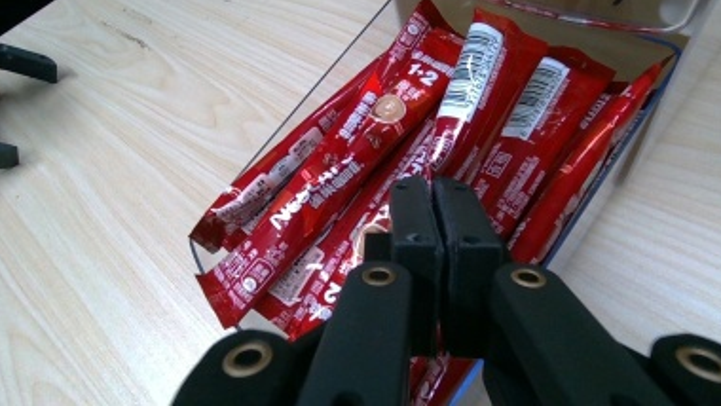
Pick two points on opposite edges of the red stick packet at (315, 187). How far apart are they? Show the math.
Real size ≈ 14.7 cm
Opposite edges: (212, 304), (452, 35)
Apparent size = √((452 − 212)² + (304 − 35)²) = 361 px
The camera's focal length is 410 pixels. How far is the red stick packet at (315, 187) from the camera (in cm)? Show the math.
Depth = focal length × real size / apparent size = 410 × 14.7 / 361 = 16.7 cm
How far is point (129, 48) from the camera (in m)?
0.37
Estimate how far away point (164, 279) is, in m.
0.23
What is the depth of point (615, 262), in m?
0.19
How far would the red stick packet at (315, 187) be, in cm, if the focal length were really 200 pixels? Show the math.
Depth = focal length × real size / apparent size = 200 × 14.7 / 361 = 8.1 cm
